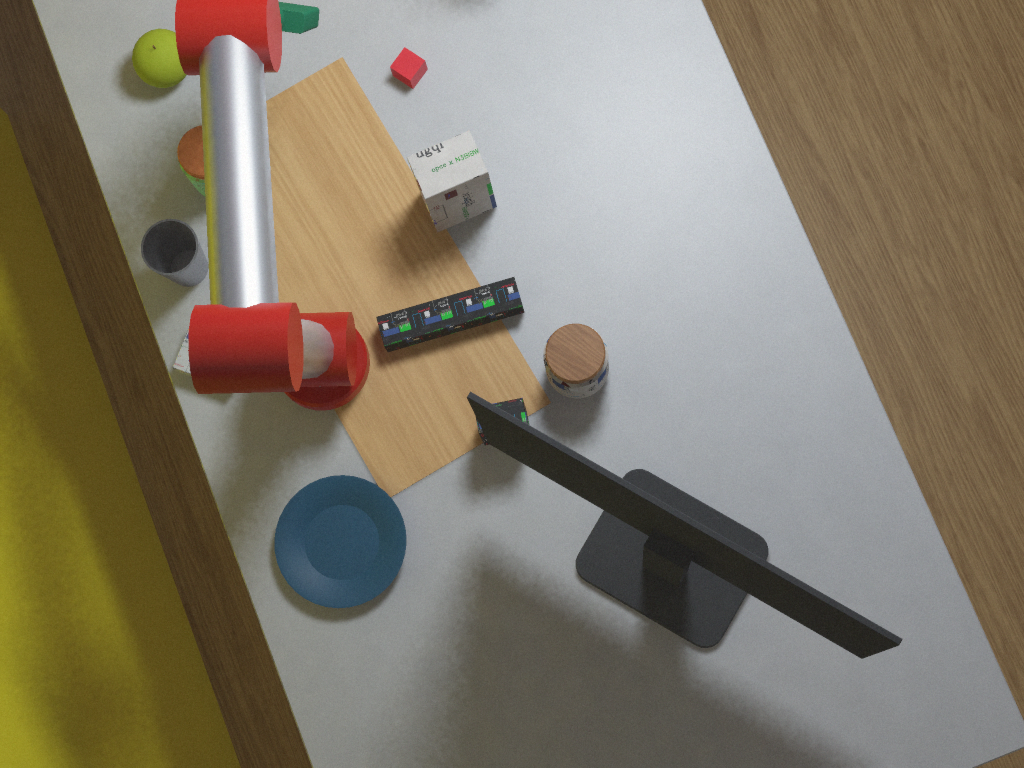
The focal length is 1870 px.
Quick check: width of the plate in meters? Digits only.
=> 0.18
